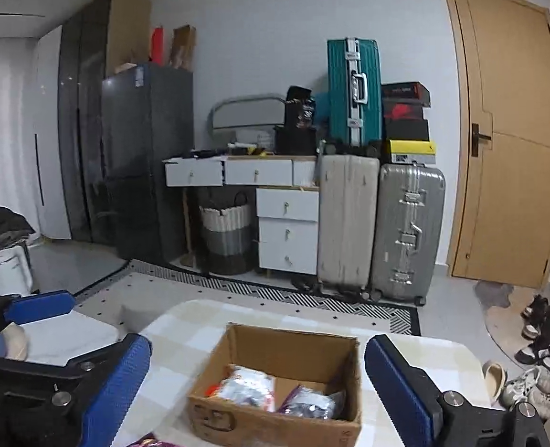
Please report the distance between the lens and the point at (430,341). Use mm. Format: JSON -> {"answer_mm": 579}
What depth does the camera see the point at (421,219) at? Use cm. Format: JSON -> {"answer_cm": 155.3}
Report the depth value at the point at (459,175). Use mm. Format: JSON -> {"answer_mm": 1892}
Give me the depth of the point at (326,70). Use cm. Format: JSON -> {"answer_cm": 205.8}
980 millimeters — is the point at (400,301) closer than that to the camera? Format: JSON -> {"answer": false}
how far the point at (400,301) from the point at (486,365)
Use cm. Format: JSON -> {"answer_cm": 78.8}
